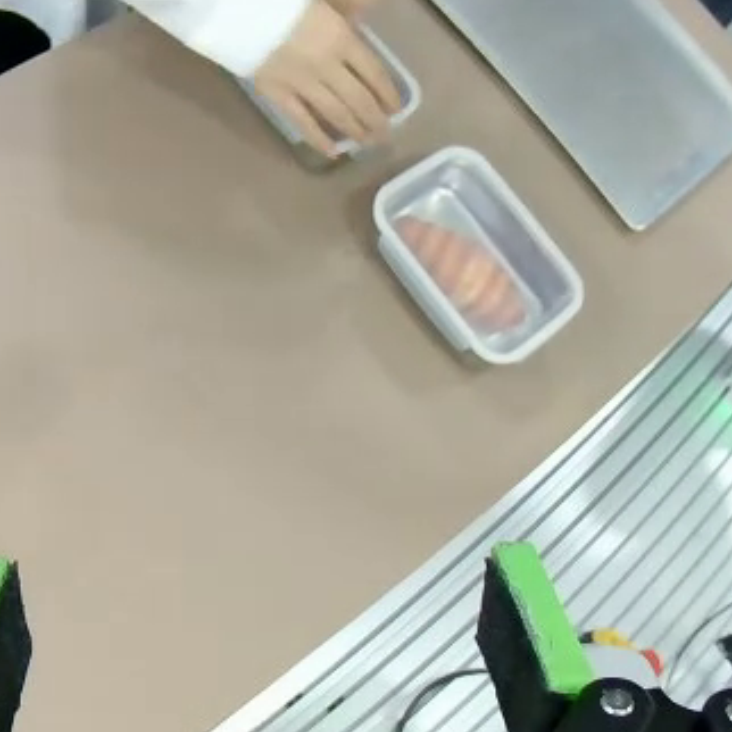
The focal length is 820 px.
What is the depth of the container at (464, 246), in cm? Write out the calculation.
Actual size ≈ 19.5 cm
Edge pixels: (404, 172), (542, 344)
Size in the image = √((542 − 404)² + (344 − 172)²) = 221 px
Depth = focal length × actual size ÷ size in the image = 820 × 19.5 ÷ 221 = 72.4 cm
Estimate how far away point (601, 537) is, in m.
0.848
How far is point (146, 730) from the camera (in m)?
0.602
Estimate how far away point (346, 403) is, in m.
0.706
